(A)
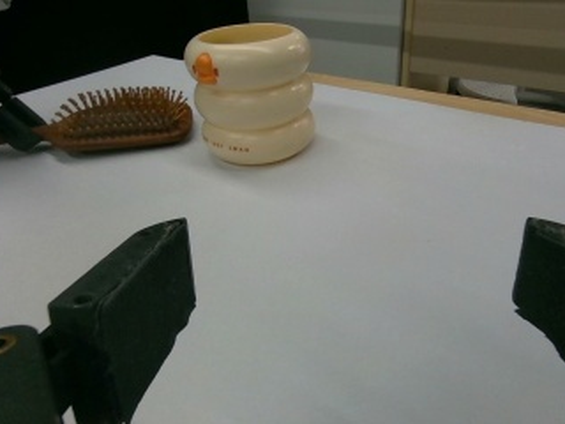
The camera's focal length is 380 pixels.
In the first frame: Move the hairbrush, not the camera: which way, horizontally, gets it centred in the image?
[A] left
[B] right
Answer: [B] right
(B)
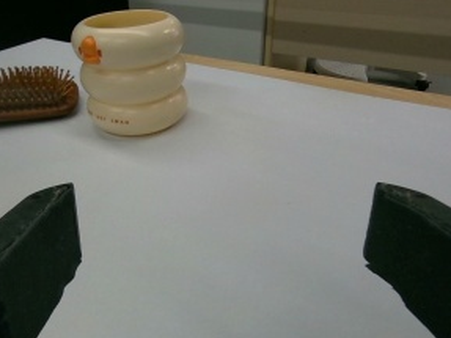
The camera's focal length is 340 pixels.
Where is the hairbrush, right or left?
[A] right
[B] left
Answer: [B] left
